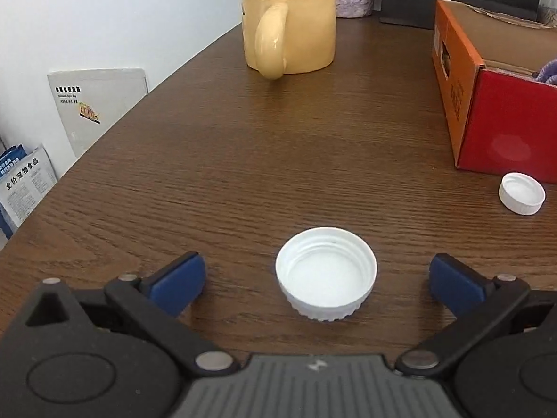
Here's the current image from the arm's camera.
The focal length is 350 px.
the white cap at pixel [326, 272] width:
41mm
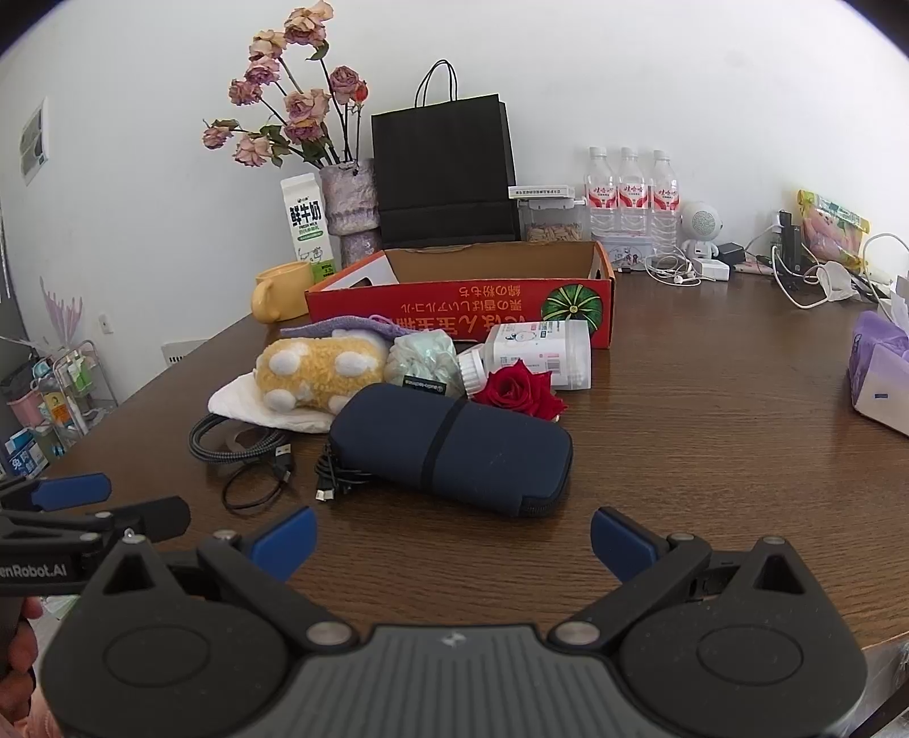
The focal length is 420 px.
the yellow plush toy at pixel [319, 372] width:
57mm
